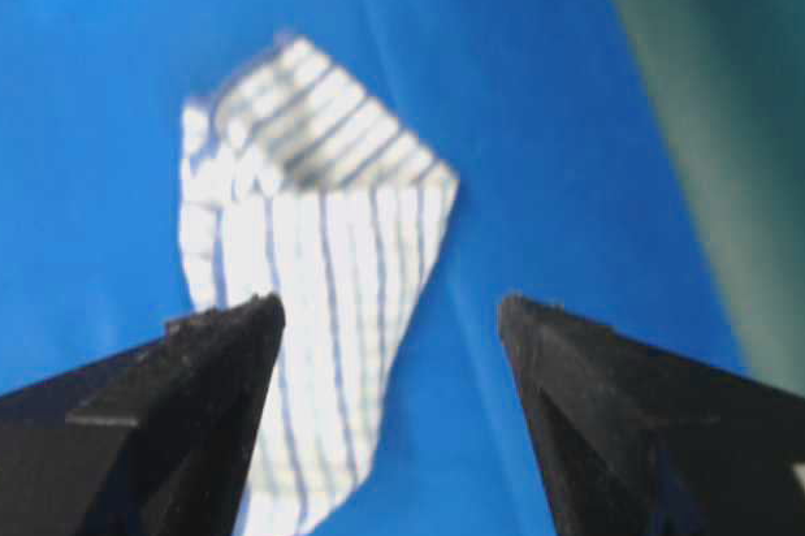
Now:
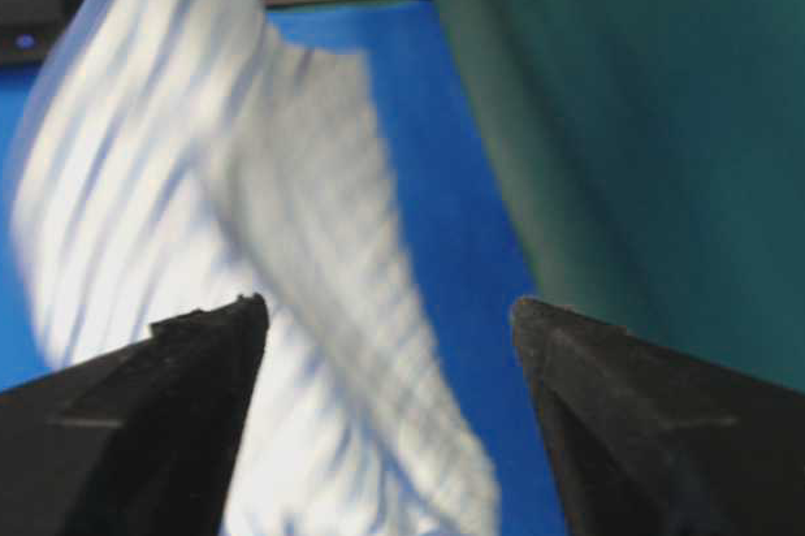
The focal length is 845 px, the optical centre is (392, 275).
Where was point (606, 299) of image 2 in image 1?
[719, 10]
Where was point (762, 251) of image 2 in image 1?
out of view
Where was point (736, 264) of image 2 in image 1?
out of view
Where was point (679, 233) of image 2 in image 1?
out of view
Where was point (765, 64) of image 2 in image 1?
out of view
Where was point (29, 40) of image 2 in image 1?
out of view
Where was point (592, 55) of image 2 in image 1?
out of view
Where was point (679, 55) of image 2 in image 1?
out of view
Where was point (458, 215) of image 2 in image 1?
out of view
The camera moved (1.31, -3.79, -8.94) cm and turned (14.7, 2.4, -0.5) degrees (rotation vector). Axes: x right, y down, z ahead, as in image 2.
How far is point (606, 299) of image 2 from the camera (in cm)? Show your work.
Same point in image 1: (719, 10)
Lens distortion: small
With the camera's turn undone = (719, 10) rotated by (-14.7, -2.4, 0.5) degrees = (667, 240)
Parallax in x = 667 - 606 = 61 px
Pixels from centre = 667 - 392 = 275 px
Depth = (focal length * move right - pixels from centre * move ahead) / parallax = (845 * 1.31 - 275 * (-8.94)) / 61 = (1106.95 - (-2458.5)) / 61 = 3565.45 / 61 = 58.4 cm
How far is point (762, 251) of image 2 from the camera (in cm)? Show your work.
Same point in image 1: out of view, so can't triangulate
Estimated depth ≈ 45.1 cm
